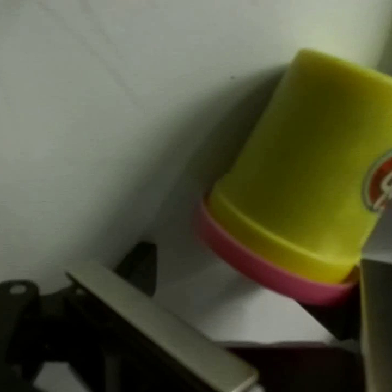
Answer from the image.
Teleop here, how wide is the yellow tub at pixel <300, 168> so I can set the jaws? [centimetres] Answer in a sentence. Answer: The physical width of the yellow tub at pixel <300, 168> comes out to 3.9 cm.
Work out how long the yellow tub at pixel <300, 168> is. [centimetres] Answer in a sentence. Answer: Physically, the yellow tub at pixel <300, 168> is about 5.8 cm in length.
